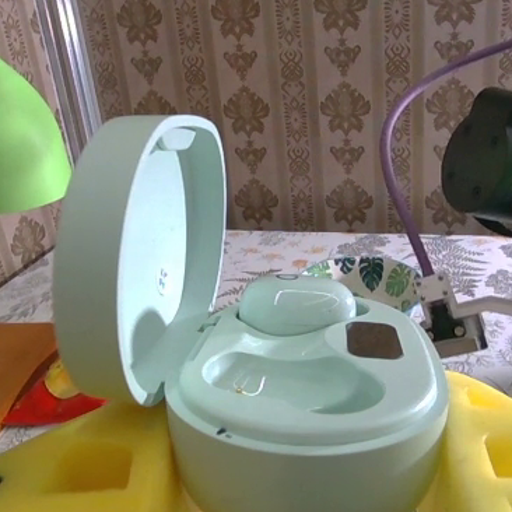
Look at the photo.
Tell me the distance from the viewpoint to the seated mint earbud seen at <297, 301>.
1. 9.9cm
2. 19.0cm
1
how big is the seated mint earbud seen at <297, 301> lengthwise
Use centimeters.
2.1cm.
